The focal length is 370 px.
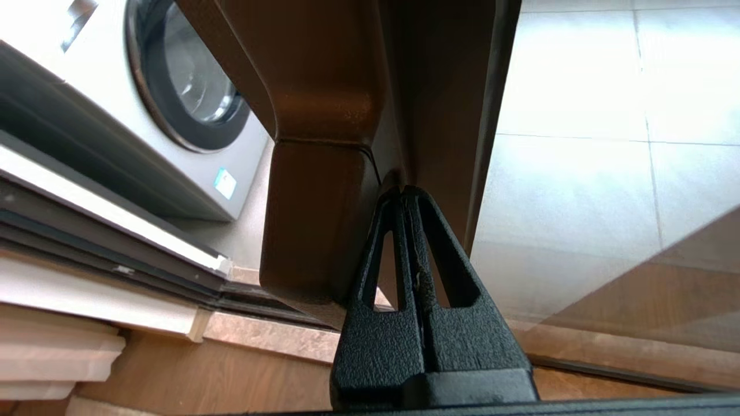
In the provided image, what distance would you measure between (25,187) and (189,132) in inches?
18.57

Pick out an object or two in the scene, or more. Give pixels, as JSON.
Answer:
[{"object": "raised handle block", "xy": [315, 219]}]

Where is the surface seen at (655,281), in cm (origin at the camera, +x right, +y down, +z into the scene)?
(77.3, 18.8, 99.1)

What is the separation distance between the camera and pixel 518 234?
42.33 inches

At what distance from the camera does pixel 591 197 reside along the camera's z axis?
1.06m

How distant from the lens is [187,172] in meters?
1.10

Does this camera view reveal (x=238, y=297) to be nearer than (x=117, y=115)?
No

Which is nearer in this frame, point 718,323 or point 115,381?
point 718,323

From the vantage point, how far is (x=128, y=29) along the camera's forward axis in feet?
2.55

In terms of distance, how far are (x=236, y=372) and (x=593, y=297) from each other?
1.11 m

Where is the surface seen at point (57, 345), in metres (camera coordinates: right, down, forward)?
(-0.913, 0.392, 1.086)

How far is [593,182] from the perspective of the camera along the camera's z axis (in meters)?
1.07

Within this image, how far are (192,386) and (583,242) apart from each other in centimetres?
130.8

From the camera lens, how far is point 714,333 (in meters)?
0.95

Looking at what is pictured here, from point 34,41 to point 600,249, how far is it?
1.31 metres

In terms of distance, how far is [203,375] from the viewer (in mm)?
1243

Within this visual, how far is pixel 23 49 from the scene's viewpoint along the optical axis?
1.956ft
